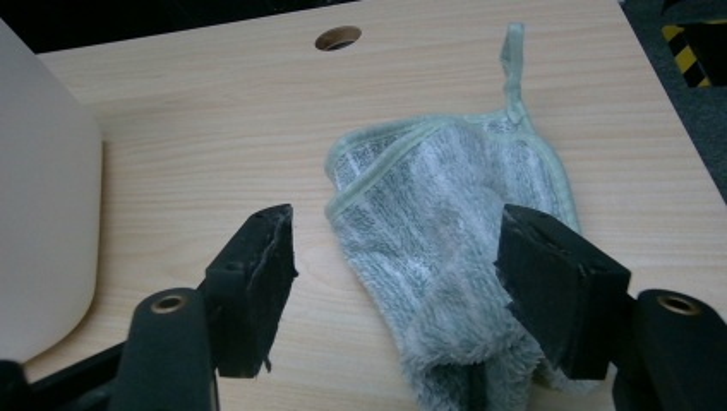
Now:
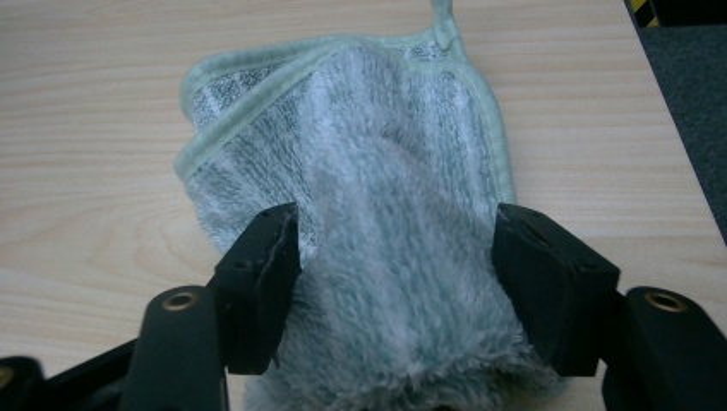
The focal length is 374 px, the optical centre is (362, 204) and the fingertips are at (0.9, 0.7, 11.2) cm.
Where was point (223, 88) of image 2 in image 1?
[360, 153]
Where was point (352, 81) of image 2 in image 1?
[454, 148]
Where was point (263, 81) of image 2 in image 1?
[387, 148]
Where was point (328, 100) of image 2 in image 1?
[438, 162]
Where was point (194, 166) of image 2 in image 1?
[343, 207]
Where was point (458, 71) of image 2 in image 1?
[529, 139]
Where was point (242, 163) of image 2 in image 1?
[376, 205]
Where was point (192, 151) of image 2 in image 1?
[343, 197]
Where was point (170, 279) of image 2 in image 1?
[310, 292]
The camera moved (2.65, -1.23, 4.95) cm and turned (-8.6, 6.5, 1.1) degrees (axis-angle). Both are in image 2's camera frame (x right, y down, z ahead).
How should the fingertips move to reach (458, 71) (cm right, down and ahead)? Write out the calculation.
Match in image 1: (529, 139)
Lens distortion: small
With the camera's turn undone = (529, 139) rotated by (8.6, -6.5, -1.1) degrees = (484, 80)
Shift in x = 484 − 458 = 26 px
Pixels from centre = 484 − 362 = 122 px
Depth = (focal length × move right − pixels from centre × move ahead) ÷ shift = (374 × 2.65 − 122 × 4.95) ÷ 26 = (991.1 − 603.9) ÷ 26 = 387.2 ÷ 26 = 14.9 cm
Right of the camera = (x − centre x) × depth ÷ focal length = (458 − 362) × 14.9 ÷ 374 = 3.8 cm
Down from the camera = (y − centre y) × depth ÷ focal length = (71 − 204) × 14.9 ÷ 374 = -5.3 cm
From the fingertips = (right, down, depth) − fingertips = (3.8, -5.3, 14.9) − (0.9, 0.7, 11.2) = (2.9, -6.0, 3.7) cm
Between the fingers? no
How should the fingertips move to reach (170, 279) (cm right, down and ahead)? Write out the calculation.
Match in image 1: (310, 292)
Lens distortion: small
With the camera's turn undone = (310, 292) rotated by (8.6, -6.5, -1.1) degrees = (269, 237)
Shift in x = 269 − 170 = 99 px
Pixels from centre = 269 − 362 = -93 px
Depth = (focal length × move right − pixels from centre × move ahead) ÷ shift = (374 × 2.65 − (-93) × 4.95) ÷ 99 = (991.1 − (-460.35)) ÷ 99 = 1451.45 ÷ 99 = 14.7 cm
Right of the camera = (x − centre x) × depth ÷ focal length = (170 − 362) × 14.7 ÷ 374 = -7.5 cm
Down from the camera = (y − centre y) × depth ÷ focal length = (279 − 204) × 14.7 ÷ 374 = 2.9 cm
From the fingertips = (right, down, depth) − fingertips = (-7.5, 2.9, 14.7) − (0.9, 0.7, 11.2) = (-8.4, 2.2, 3.5) cm
Between the fingers? no
